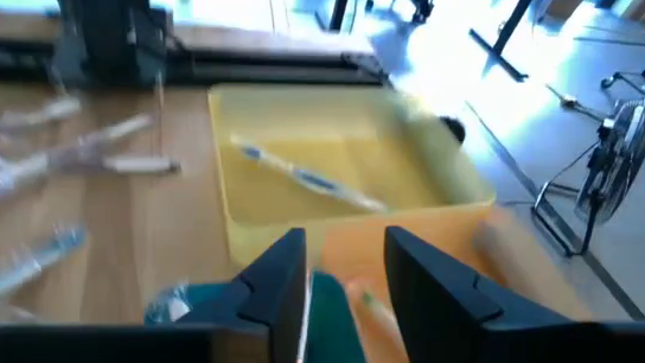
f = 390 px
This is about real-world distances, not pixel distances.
### Distance from the spot at 397,0 to the spot at 327,244?
About 3.60 m.

### Estimate how far from the lens the spot at 71,34 is.
Approximately 0.46 m.

### How far is the spot at 449,21 from the spot at 71,34?
Somewhere around 3.49 m.

### Depth check: which is nearer the camera, the spot at 397,0 or the spot at 127,44?
I'd say the spot at 127,44.

### Can you tell if the spot at 449,21 is more than 1 m away from the camera? Return a boolean.
True

### Report the depth value at the spot at 628,258.
Around 1.72 m.

### Can you estimate how far the spot at 598,207 is from the spot at 127,44?
~1.68 m

### Is the spot at 327,244 at a shallower depth than the spot at 598,207? Return a boolean.
True

